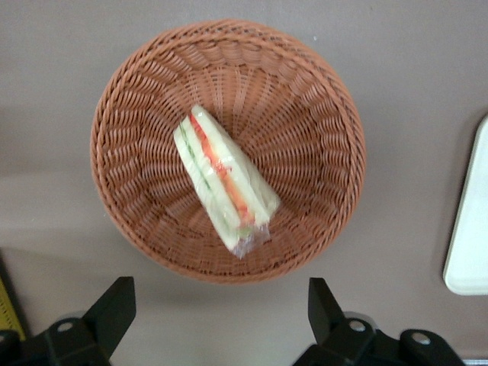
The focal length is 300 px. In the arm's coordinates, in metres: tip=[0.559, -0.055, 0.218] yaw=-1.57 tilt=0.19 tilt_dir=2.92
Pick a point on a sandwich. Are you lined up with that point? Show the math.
Sandwich: at (225, 179)
Where the gripper would land: (236, 206)
Gap right in the image ~ -0.011 m
Gap up in the image ~ 0.018 m
Image right, in the arm's axes = (cos(yaw), sin(yaw)) = (cos(-1.57), sin(-1.57)) = (0.001, -1.000)
Image up, in the arm's axes = (-sin(yaw), cos(yaw)) = (1.000, 0.001)
Move = gap right * image right + gap up * image up = -0.011 * (0.001, -1.000) + 0.018 * (1.000, 0.001) = (0.018, 0.011) m
Target = tip + move = (0.559, -0.055) + (0.018, 0.011) = (0.577, -0.044) m
Length of the move = sqrt(0.018**2 + 0.011**2) = 0.021 m
Lined up (within 0.02 m)? 0.021 >= 0.02, so no
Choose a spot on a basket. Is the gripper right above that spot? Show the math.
Basket: at (320, 99)
Where the gripper would land: (236, 206)
Gap right in the image ~ 0.083 m
Gap up in the image ~ 0.085 m
Image right, in the arm's axes = (cos(yaw), sin(yaw)) = (cos(-1.57), sin(-1.57)) = (0.001, -1.000)
Image up, in the arm's axes = (-sin(yaw), cos(yaw)) = (1.000, 0.001)
Move = gap right * image right + gap up * image up = 0.083 * (0.001, -1.000) + 0.085 * (1.000, 0.001) = (0.085, -0.083) m
Target = tip + move = (0.559, -0.055) + (0.085, -0.083) = (0.644, -0.138) m
Length of the move = sqrt(0.085**2 + (-0.083)**2) = 0.119 m
Lined up (within 0.02 m)? 0.119 >= 0.02, so no
